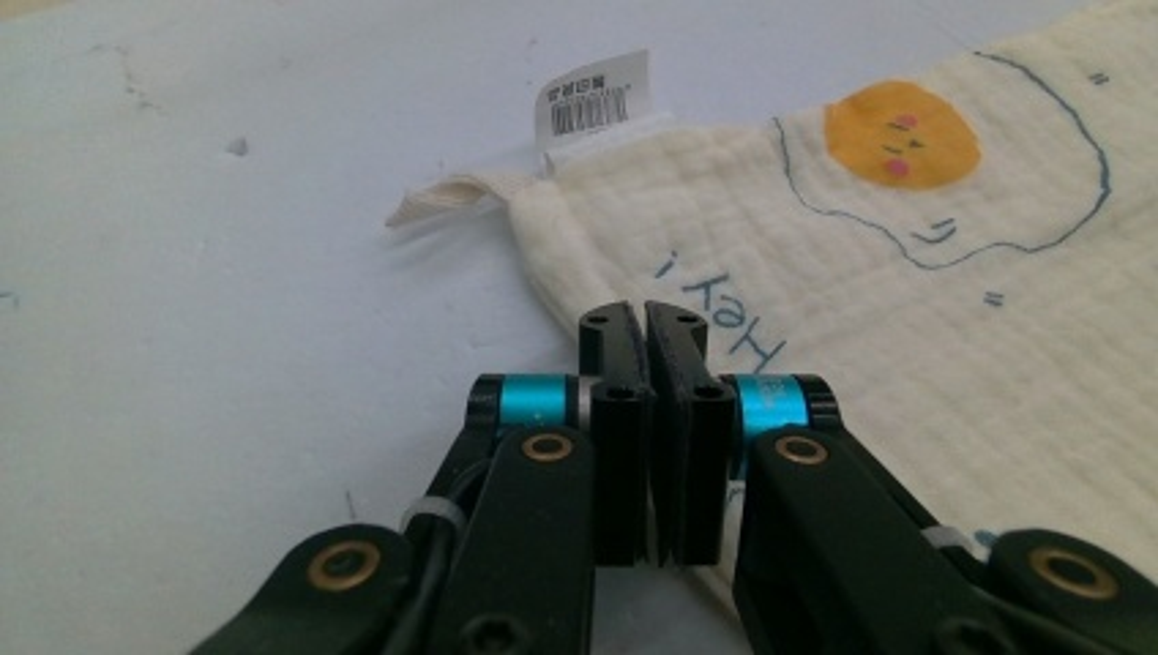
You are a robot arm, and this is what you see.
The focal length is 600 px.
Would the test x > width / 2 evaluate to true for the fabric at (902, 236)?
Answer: yes
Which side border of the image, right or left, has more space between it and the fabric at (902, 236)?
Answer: left
